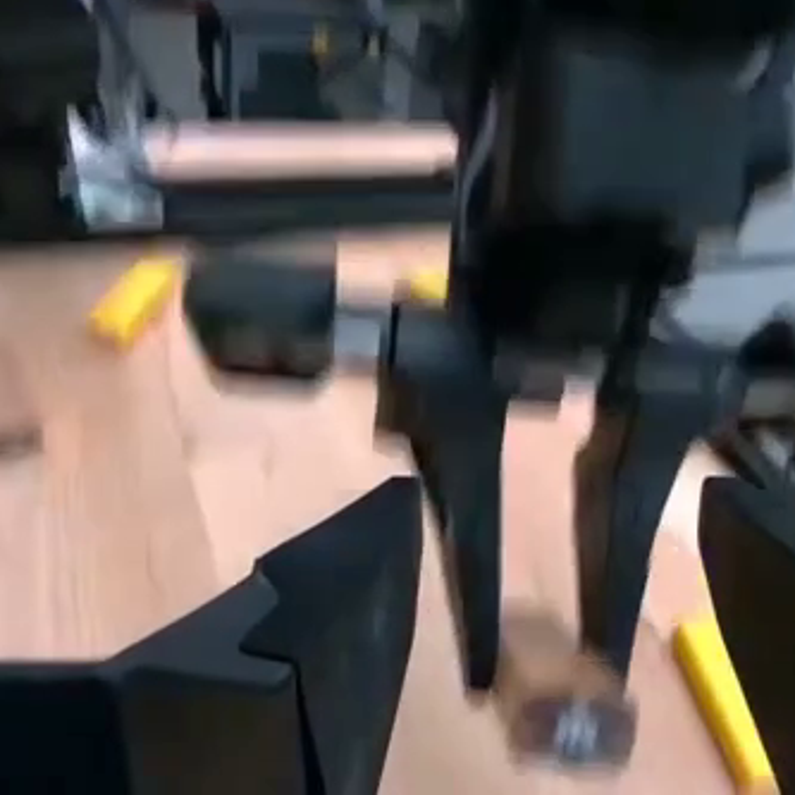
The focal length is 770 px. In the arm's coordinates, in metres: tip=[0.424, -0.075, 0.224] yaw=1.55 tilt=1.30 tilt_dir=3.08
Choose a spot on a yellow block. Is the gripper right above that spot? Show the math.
Yellow block: pixel (703, 655)
Spot straight below the gripper: (497, 730)
Gap right in the picture: about 0.117 m
Gap up in the picture: about 0.127 m
Picture right, in the arm's axes = (cos(yaw), sin(yaw)) = (cos(1.55), sin(1.55)) = (0.021, 1.000)
Picture up, in the arm's axes = (-sin(yaw), cos(yaw)) = (-1.000, 0.021)
Move = gap right * picture right + gap up * picture up = 0.117 * (0.021, 1.000) + 0.127 * (-1.000, 0.021) = (-0.125, 0.120) m
Goal = tip + move = (0.424, -0.075) + (-0.125, 0.120) = (0.299, 0.045) m
Distance to move = sqrt((-0.125)^2 + 0.120^2) = 0.173 m
Lined up (within 0.02 m)? 0.173 >= 0.02, so no
